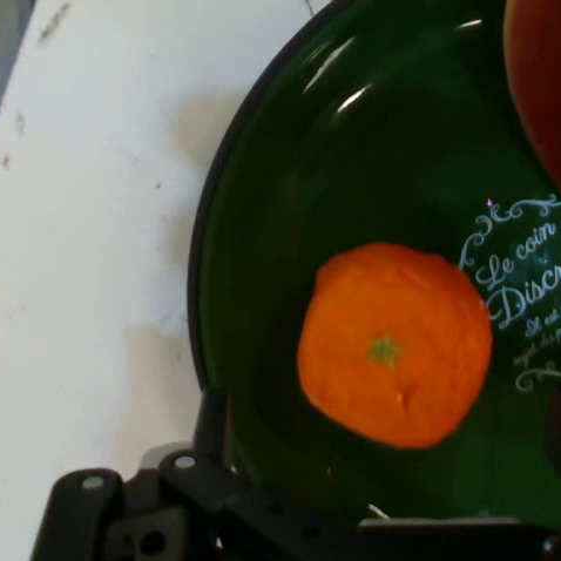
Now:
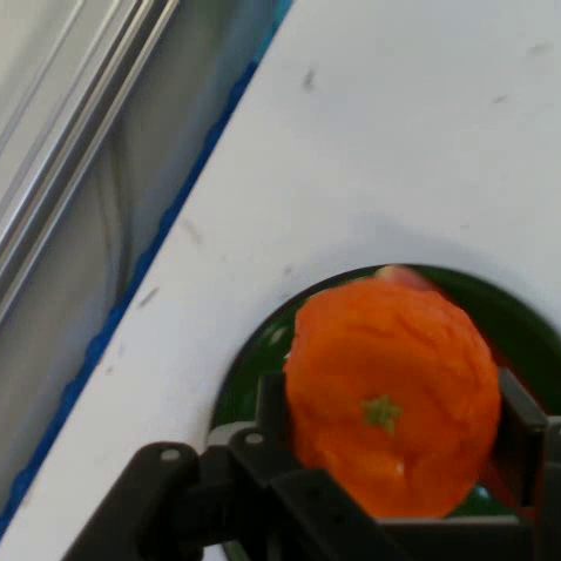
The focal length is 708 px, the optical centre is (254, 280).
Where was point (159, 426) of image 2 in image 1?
[98, 266]
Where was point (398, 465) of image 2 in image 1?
moved
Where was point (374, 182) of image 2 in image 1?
out of view
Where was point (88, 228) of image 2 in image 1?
out of view
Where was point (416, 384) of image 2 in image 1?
moved
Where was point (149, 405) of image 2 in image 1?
[77, 233]
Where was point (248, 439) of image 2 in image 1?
on the gripper
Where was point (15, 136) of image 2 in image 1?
out of view
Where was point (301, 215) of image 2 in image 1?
out of view
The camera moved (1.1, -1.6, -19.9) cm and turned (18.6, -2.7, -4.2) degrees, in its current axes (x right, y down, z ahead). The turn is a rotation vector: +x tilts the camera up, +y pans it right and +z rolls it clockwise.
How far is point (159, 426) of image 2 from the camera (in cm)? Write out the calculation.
Match in image 1: (98, 266)
Lens distortion: small
Without the rotation = (98, 266) rotated by (-18.6, 2.7, 4.2) degrees = (119, 491)
Parallax in y = 491 - 426 = 65 px
Pixels from centre = 491 - 280 = 211 px
Depth = (focal length * move down - pixels from centre * move ahead) / parallax = (708 * (-1.6) - 211 * (-19.9)) / 65 = (-1132.8 - (-4198.9)) / 65 = 3066.1 / 65 = 47.2 cm
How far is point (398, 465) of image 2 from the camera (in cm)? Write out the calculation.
Match in image 1: it moved, so can't triangulate
Depth ≈ 15.7 cm
